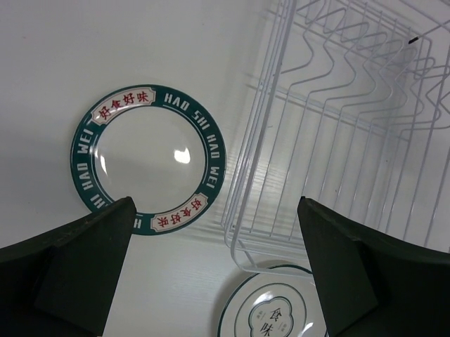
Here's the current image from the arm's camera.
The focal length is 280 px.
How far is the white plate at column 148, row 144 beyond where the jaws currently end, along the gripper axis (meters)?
Close to 0.158 meters.

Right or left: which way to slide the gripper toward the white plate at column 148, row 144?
I'm going with left.

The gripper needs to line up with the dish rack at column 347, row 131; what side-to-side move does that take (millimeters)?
Best guess: 197 millimeters to the right.

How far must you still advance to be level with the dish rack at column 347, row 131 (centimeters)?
23.8 centimeters in the pointing direction.

